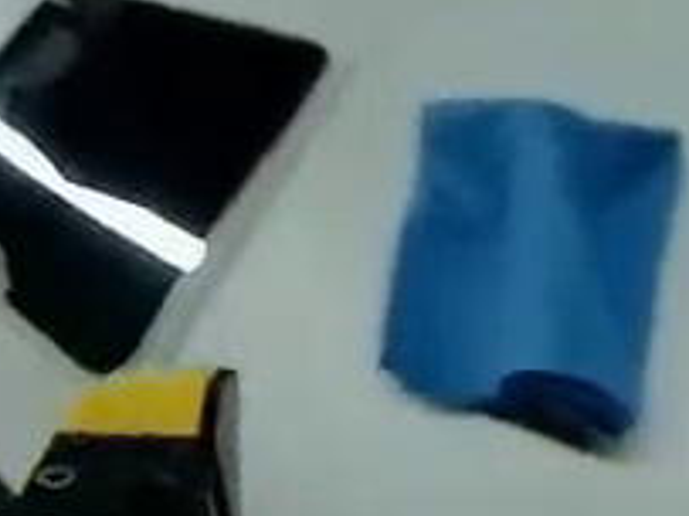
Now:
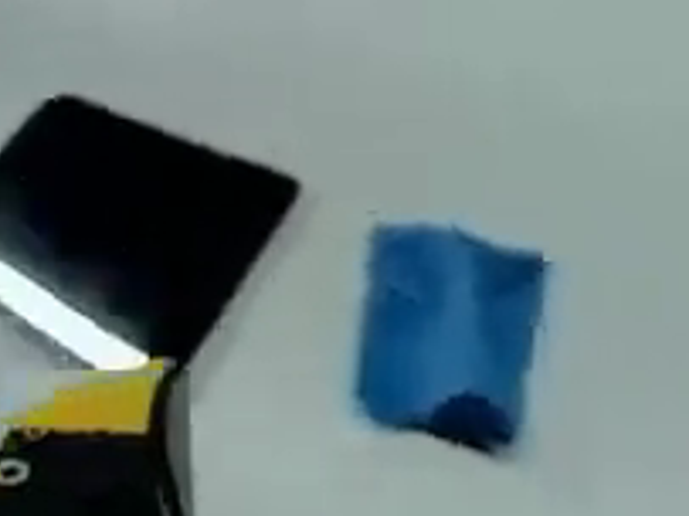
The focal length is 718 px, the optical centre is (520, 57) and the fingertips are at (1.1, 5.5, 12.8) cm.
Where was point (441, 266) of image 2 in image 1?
[513, 154]
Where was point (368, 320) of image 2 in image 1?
[404, 249]
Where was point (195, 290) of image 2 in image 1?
[199, 188]
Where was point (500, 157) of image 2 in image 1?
[608, 5]
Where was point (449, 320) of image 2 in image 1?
[523, 237]
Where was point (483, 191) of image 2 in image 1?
[579, 57]
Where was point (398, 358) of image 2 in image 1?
[449, 307]
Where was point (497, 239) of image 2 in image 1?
[598, 113]
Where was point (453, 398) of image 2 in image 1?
[528, 373]
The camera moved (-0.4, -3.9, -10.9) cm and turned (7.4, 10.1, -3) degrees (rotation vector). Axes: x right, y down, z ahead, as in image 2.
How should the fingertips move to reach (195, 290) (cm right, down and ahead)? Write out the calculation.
In image 1: (199, 188)
Lens distortion: significant, but it mostly cancels in the depth
Without the rotation = (199, 188) rotated by (-7.4, -10.1, 3) degrees = (7, 283)
Shift in x = 7 - 195 = -188 px
Pixels from centre = 7 - 520 = -513 px
Depth = (focal length * move right - pixels from centre * move ahead) / shift = (718 * (-0.4) - (-513) * (-10.9)) / (-188) = (-287.2 - 5591.7) / (-188) = -5878.9 / (-188) = 31.3 cm
Right of the camera ~ -16.0 cm
Down from the camera ~ 11.4 cm
From the fingertips = (right, down, depth) - fingertips = (-16.0, 11.4, 31.3) - (1.1, 5.5, 12.8) = (-17.1, 5.9, 18.5) cm
Is that point where the fingertips would close? no
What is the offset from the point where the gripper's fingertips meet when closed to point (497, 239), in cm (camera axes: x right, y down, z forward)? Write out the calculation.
In image 1: (598, 113)
Lens distortion: too large to triangulate
Estimated depth ~ 34.5 cm
Right of the camera ~ -1.2 cm
Down from the camera ~ 8.9 cm
From the fingertips = (right, down, depth) - fingertips = (-1.2, 8.9, 34.5) - (1.1, 5.5, 12.8) = (-2.3, 3.4, 21.7) cm
Is that point where the fingertips would close? no
